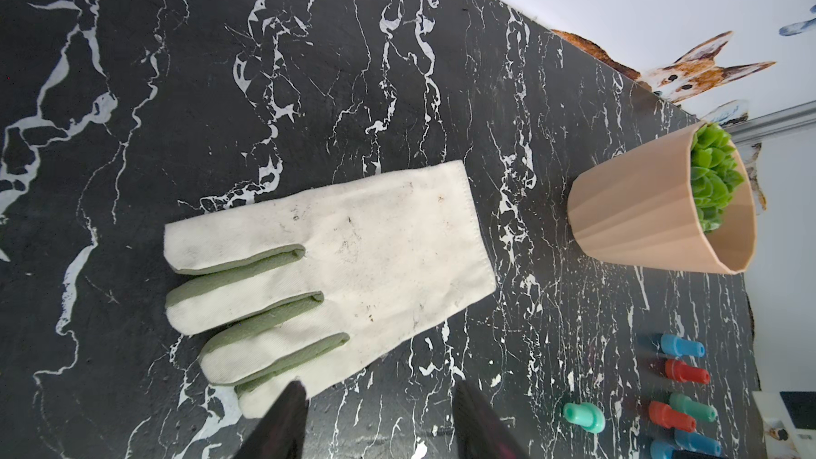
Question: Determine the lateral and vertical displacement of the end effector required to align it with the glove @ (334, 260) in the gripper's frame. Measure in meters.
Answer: left by 0.037, then down by 0.041

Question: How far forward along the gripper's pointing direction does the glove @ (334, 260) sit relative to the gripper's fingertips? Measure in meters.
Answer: 0.135

